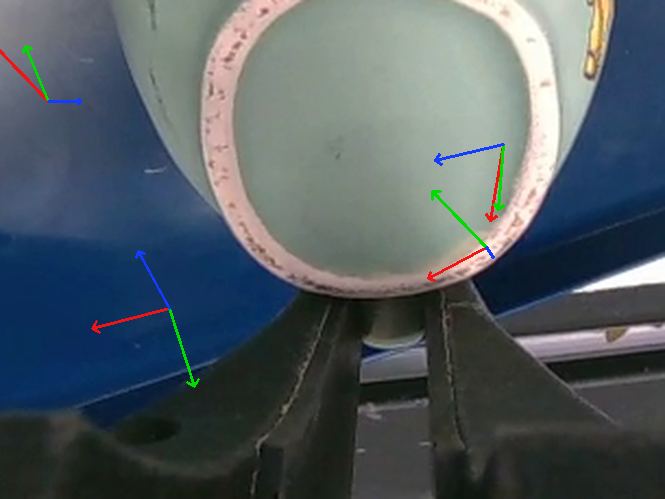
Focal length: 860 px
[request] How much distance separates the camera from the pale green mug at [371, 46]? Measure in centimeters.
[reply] about 9.2cm
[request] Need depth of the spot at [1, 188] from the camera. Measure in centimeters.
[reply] about 17.7cm
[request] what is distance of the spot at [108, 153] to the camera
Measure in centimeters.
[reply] about 17.1cm
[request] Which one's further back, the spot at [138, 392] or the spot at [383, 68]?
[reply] the spot at [138, 392]
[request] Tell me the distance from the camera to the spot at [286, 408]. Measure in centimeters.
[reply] about 8.5cm
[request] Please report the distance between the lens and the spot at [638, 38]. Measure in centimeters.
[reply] about 15.2cm
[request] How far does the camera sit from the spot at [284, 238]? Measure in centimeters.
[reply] about 10.9cm
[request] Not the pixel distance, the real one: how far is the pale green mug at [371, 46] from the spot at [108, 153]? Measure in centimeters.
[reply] about 9.3cm
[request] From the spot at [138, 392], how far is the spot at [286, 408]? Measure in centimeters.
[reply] about 14.1cm
